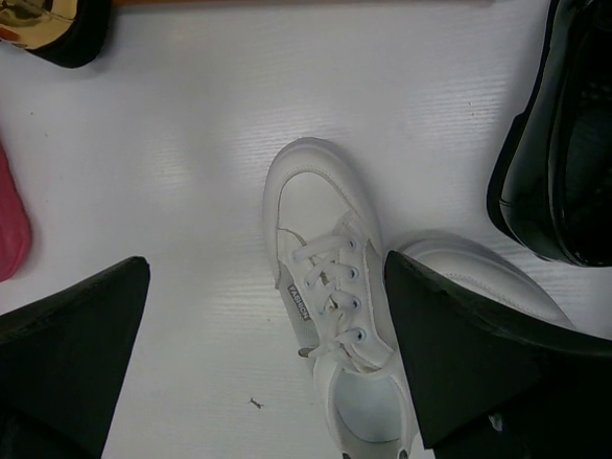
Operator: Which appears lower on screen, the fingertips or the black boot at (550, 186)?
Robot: the fingertips
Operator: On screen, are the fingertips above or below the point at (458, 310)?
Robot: above
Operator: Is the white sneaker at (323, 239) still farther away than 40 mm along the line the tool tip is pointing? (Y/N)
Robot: Y
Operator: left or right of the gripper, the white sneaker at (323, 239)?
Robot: right
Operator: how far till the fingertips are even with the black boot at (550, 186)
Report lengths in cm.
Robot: 6.2
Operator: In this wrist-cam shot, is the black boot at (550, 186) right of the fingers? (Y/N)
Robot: Y
